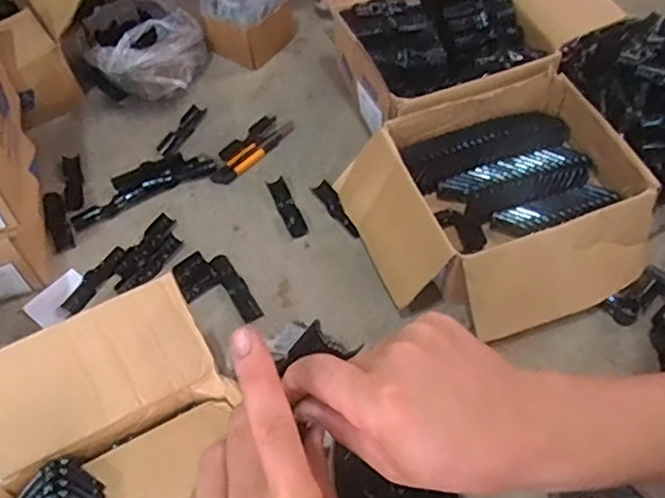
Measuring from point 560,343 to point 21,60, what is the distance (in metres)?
1.042

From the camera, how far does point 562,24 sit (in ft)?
3.737

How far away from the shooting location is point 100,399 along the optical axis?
0.721 m

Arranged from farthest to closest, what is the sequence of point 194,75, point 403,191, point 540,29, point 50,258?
1. point 194,75
2. point 540,29
3. point 50,258
4. point 403,191

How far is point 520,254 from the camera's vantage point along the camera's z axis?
82.8 centimetres

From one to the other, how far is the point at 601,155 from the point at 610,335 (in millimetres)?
273

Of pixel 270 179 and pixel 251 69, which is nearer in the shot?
pixel 270 179

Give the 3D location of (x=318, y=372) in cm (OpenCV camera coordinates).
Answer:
(-0.7, 6.4, 33.0)

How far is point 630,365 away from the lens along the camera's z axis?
89.1cm

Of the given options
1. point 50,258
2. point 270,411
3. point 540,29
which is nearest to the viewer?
point 270,411

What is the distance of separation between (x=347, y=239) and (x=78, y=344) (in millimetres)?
438

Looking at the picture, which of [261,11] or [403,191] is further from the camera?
[261,11]

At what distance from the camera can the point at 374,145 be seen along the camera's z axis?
0.954 m

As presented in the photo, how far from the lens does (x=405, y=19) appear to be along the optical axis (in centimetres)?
110.4

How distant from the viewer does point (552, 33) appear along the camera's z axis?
1146mm

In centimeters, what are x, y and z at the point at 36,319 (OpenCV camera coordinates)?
(-45.2, 10.8, 96.4)

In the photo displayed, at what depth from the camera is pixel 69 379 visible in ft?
2.344

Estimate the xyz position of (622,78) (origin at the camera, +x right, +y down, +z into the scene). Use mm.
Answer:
(486, -285, 1059)

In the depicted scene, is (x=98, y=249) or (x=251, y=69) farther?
(x=251, y=69)

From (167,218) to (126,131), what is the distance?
247mm

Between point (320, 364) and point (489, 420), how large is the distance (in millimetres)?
89

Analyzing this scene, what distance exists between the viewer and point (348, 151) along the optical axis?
1121 mm

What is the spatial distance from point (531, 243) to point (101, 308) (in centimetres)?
54.4
